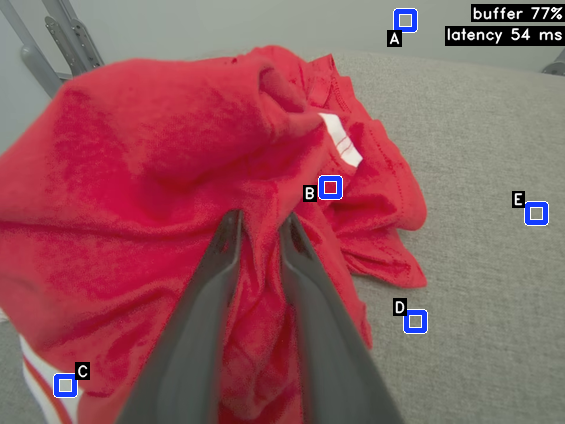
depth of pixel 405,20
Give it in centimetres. Somewhere near 50 cm.
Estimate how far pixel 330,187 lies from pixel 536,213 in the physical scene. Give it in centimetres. Straight line: 13 cm.
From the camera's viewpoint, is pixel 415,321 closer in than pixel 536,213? yes
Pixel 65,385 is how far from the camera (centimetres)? I'd say 10 cm.
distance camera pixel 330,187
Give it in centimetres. Its depth is about 15 cm.
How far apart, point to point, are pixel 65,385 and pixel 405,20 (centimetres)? That's roughly 63 cm.
